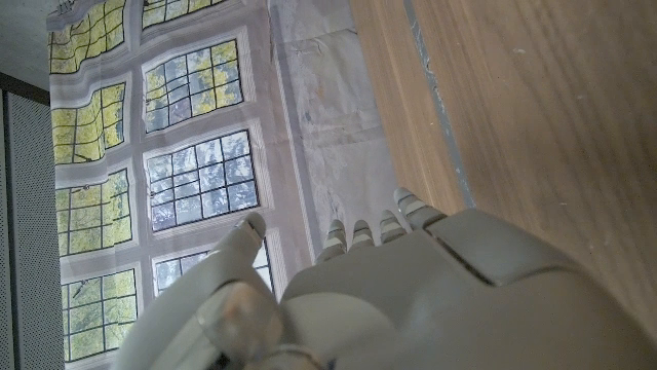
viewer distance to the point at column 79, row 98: 27 inches
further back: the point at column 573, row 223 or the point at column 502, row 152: The point at column 502, row 152
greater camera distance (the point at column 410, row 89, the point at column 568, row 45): The point at column 410, row 89
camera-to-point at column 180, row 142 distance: 22 inches
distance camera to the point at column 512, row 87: 6 inches
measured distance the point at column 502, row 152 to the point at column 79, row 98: 40 inches
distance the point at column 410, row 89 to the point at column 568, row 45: 8 inches
